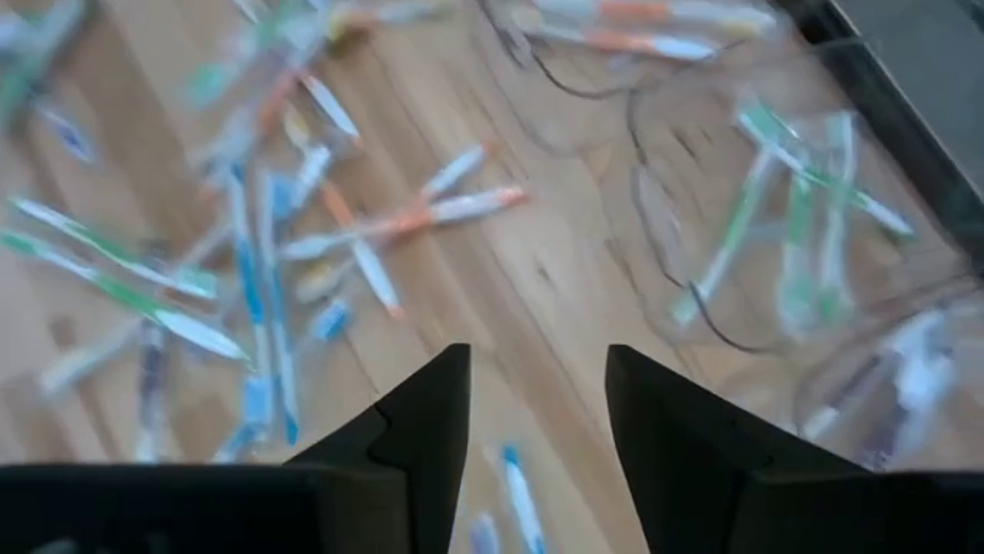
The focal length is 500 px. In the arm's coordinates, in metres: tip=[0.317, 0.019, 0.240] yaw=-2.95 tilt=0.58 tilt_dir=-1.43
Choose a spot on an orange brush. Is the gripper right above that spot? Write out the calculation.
Orange brush: at (409, 223)
Going straight down, the gripper lands at: (495, 383)
Gap right in the image ≈ -0.063 m
Gap up in the image ≈ 0.113 m
Image right, in the arm's axes = (cos(yaw), sin(yaw)) = (cos(-2.95), sin(-2.95)) = (-0.982, -0.190)
Image up, in the arm's axes = (-sin(yaw), cos(yaw)) = (0.190, -0.982)
Move = gap right * image right + gap up * image up = -0.063 * (-0.982, -0.190) + 0.113 * (0.190, -0.982) = (0.083, -0.099) m
Target = tip + move = (0.317, 0.019) + (0.083, -0.099) = (0.400, -0.080) m
Distance to move = sqrt(0.083^2 + (-0.099)^2) = 0.129 m
Lined up (within 0.02 m)? 0.129 >= 0.02, so no
